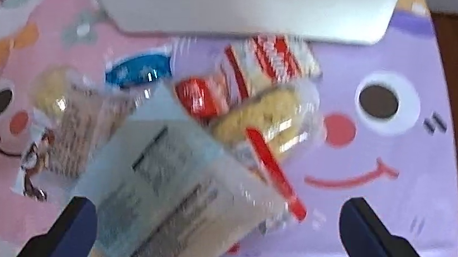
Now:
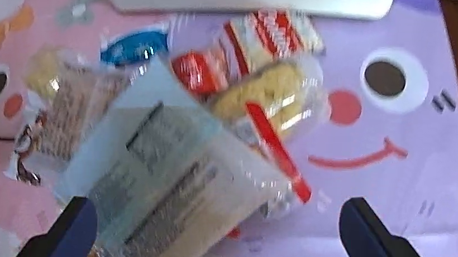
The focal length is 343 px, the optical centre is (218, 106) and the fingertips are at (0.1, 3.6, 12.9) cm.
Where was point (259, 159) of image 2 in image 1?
[258, 181]
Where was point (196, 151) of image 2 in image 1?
[199, 174]
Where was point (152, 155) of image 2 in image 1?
[157, 176]
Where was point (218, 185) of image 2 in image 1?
[219, 205]
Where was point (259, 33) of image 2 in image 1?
[258, 58]
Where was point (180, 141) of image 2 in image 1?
[183, 164]
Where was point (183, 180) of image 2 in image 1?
[186, 201]
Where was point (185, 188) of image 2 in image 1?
[188, 208]
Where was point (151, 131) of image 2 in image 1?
[156, 153]
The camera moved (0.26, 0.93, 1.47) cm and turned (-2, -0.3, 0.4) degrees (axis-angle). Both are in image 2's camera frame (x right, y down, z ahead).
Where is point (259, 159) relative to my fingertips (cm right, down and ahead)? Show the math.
Match in image 1: (258, 181)
Lens distortion: small
With the camera's turn undone = (258, 181) rotated by (2, 0.3, -0.4) degrees = (260, 168)
Shift in y = 168 − 159 = 9 px, too small to triangulate
Depth by eye ≈ 21.4 cm
Right of the camera = (x − centre x) × depth / focal length = (259 − 218) × 21.4 / 343 = 2.6 cm
Down from the camera = (y − centre y) × depth / focal length = (159 − 106) × 21.4 / 343 = 3.3 cm
Offset = (right, down, depth) − fingertips = (2.6, 3.3, 21.4) − (0.1, 3.6, 12.9) = (2.5, -0.3, 8.5) cm
Is that point where the fingertips would close? no
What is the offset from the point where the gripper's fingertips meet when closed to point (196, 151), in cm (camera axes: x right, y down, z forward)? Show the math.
Match in image 1: (199, 174)
Lens distortion: small
With the camera's turn undone = (199, 174) rotated by (2, 0.3, -0.4) degrees = (201, 162)
Shift in y = 162 − 151 = 11 px
Pixels from centre = 162 − 106 = 56 px
Depth = (focal length × move down − pixels from centre × move ahead) / shift = (343 × 0.93 − 56 × 1.47) / 11 = (318.99 − 82.32) / 11 = 236.67 / 11 = 21.5 cm
Right of the camera = (x − centre x) × depth / focal length = (196 − 218) × 21.5 / 343 = -1.4 cm
Down from the camera = (y − centre y) × depth / focal length = (151 − 106) × 21.5 / 343 = 2.8 cm
Offset = (right, down, depth) − fingertips = (-1.4, 2.8, 21.5) − (0.1, 3.6, 12.9) = (-1.5, -0.8, 8.6) cm
Is that point where the fingertips would close? no
